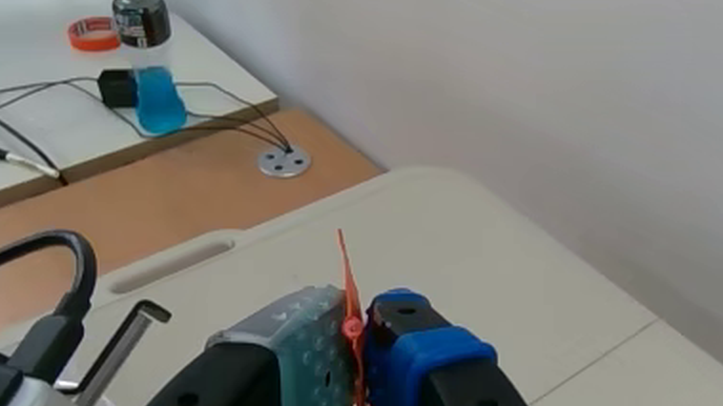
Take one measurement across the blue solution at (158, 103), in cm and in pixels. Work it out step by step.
Physical size ≈ 9.3 cm
Endpoints: (146, 66), (167, 132)
Apparent size = √((167 − 146)² + (132 − 66)²) = 69 px
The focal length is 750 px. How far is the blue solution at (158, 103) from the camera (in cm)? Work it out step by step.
Depth = focal length × physical size ÷ apparent size = 750 × 9.3 ÷ 69 = 101.1 cm
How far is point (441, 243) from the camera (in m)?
0.622
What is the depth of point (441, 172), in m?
0.688
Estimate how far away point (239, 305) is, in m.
0.563
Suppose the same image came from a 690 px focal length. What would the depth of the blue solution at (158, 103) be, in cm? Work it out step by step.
Depth = focal length × physical size ÷ apparent size = 690 × 9.3 ÷ 69 = 93.0 cm
